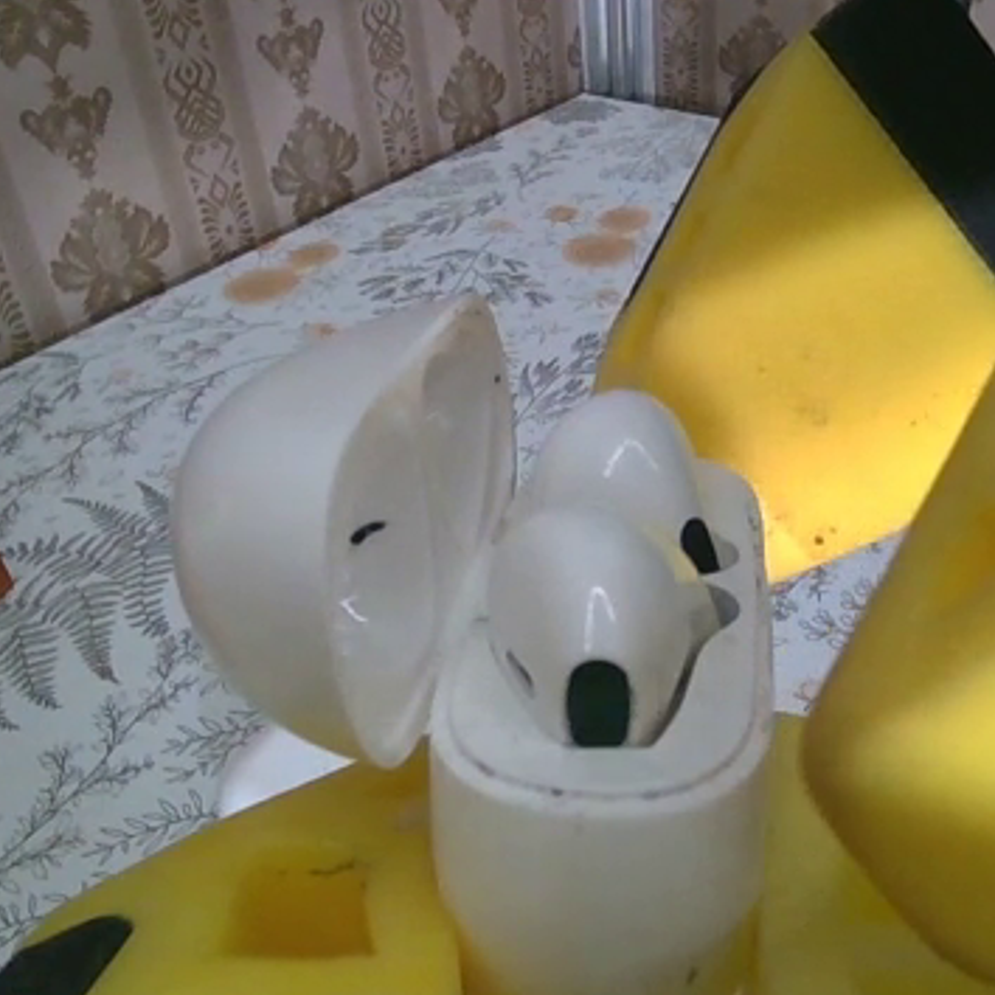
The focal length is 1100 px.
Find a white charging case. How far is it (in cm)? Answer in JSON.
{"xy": [602, 822], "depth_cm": 5.5}
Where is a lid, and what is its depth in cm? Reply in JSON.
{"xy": [338, 527], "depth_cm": 6.2}
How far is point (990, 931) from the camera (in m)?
0.04
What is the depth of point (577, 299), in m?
0.55
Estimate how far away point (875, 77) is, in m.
0.12
